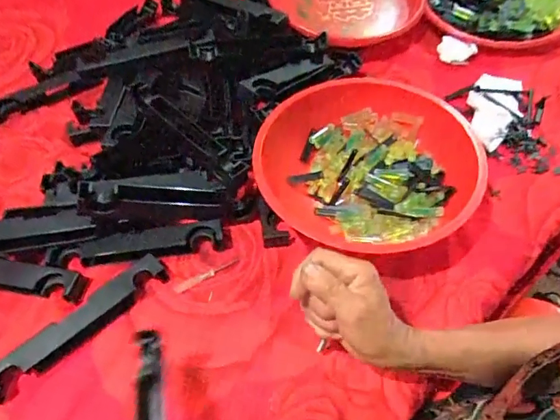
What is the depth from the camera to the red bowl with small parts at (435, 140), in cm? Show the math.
Opposite edges: (252, 165), (487, 165)
Real size parallel to the image plane: about 27.3 cm
Size in the image = 487 - 252 = 235 px
Focal length: about 450 px
Distance = focal length * real size / size in the image = 450 * 27.3 / 235 = 52.3 cm
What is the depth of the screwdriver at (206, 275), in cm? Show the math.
Opposite edges: (174, 291), (238, 259)
Real size parallel to the image plane: about 7.9 cm
Size in the image = sqrt((238 - 174)^2 + (291 - 259)^2) = 72 px
Distance = focal length * real size / size in the image = 450 * 7.9 / 72 = 49.4 cm
